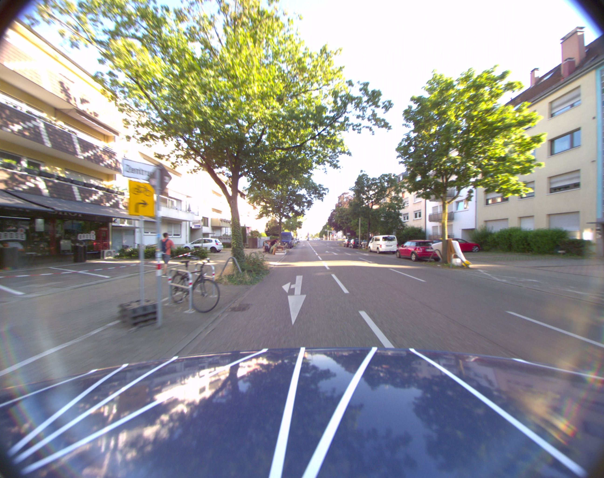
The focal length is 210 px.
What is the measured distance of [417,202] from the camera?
1359 inches

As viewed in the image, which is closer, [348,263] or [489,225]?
[348,263]

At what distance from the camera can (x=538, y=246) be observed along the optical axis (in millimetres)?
15492

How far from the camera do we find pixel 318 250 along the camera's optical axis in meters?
25.3

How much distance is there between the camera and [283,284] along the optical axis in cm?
788

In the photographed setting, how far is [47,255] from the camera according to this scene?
454 inches

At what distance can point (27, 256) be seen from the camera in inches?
439

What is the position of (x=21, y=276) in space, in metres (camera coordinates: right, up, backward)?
(-11.38, -1.43, -8.56)

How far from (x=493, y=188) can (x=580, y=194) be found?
366 inches

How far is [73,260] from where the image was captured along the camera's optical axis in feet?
42.6

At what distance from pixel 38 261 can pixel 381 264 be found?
743 inches

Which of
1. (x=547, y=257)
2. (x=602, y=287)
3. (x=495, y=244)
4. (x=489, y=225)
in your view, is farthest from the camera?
(x=489, y=225)

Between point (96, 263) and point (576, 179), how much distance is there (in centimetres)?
3138

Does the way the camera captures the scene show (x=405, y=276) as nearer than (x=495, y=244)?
Yes

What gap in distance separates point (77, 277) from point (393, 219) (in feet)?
75.0

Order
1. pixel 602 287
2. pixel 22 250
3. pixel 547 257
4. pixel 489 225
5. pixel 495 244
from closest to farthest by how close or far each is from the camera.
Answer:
pixel 602 287, pixel 22 250, pixel 547 257, pixel 495 244, pixel 489 225

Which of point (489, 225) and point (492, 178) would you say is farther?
point (489, 225)

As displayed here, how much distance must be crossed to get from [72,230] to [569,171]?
113 ft

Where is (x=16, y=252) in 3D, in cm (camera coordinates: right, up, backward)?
(-1296, -52, -959)

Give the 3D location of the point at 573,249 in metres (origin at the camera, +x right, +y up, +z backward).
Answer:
(17.26, -0.53, -13.52)

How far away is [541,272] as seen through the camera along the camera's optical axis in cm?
1010

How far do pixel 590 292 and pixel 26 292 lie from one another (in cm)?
1720

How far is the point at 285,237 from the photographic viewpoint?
3404 centimetres
